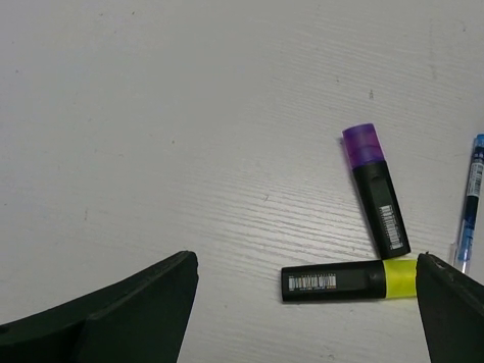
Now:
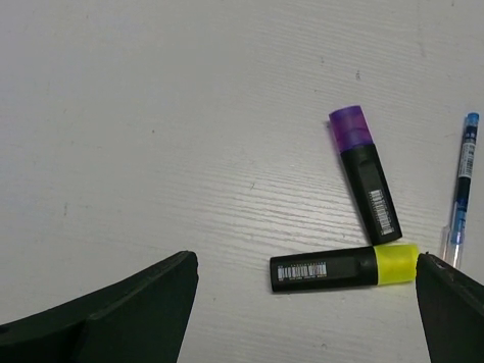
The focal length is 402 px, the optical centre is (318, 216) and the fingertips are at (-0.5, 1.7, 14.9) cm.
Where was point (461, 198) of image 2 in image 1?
[468, 216]
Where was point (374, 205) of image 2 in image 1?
[384, 220]
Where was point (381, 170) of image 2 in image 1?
[391, 187]
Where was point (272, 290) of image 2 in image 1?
[282, 299]
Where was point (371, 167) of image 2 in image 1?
[382, 183]
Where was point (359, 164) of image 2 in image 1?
[371, 180]
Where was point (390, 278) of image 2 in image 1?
[398, 292]
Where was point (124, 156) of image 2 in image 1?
[143, 164]
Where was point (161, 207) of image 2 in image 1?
[177, 215]
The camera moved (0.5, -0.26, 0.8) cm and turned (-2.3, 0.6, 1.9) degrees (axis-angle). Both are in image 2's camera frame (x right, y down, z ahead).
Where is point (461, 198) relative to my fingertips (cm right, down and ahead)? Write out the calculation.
In image 1: (468, 216)
Lens distortion: small
With the camera's turn undone = (468, 216) rotated by (2.3, -0.6, -1.9) degrees = (463, 195)
Disparity in y = 195 - 198 = -3 px, too small to triangulate
Depth ~ 30.4 cm
Right of the camera = (x - centre x) * depth / focal length = (461 - 318) * 30.4 / 402 = 10.8 cm
Down from the camera = (y - centre y) * depth / focal length = (198 - 216) * 30.4 / 402 = -1.4 cm
From the fingertips = (right, down, depth) - fingertips = (10.8, -1.4, 30.4) - (-0.5, 1.7, 14.9) = (11.3, -3.1, 15.5) cm
Between the fingers? no
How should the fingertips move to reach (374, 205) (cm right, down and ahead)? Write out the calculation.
In image 1: (384, 220)
Lens distortion: small
With the camera's turn undone = (384, 220) rotated by (2.3, -0.6, -1.9) degrees = (380, 202)
Disparity in x = 380 - 374 = 6 px, too small to triangulate
Depth ~ 28.6 cm
Right of the camera = (x - centre x) * depth / focal length = (374 - 318) * 28.6 / 402 = 4.0 cm
Down from the camera = (y - centre y) * depth / focal length = (205 - 216) * 28.6 / 402 = -0.8 cm
From the fingertips = (right, down, depth) - fingertips = (4.0, -0.8, 28.6) - (-0.5, 1.7, 14.9) = (4.5, -2.5, 13.7) cm
Between the fingers? no
